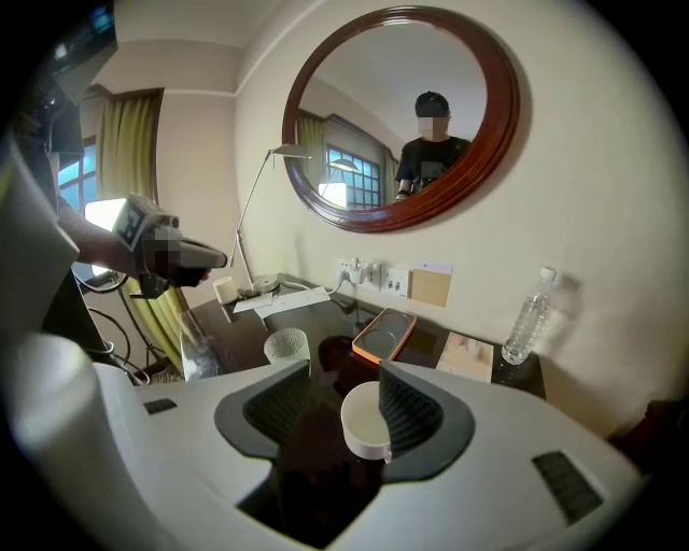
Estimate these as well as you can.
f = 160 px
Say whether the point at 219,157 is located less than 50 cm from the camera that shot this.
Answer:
no
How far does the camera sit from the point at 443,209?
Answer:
31.0 cm
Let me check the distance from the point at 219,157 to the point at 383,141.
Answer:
127.7 cm
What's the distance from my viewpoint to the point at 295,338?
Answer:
29.2 cm
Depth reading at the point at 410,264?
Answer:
42.7 cm
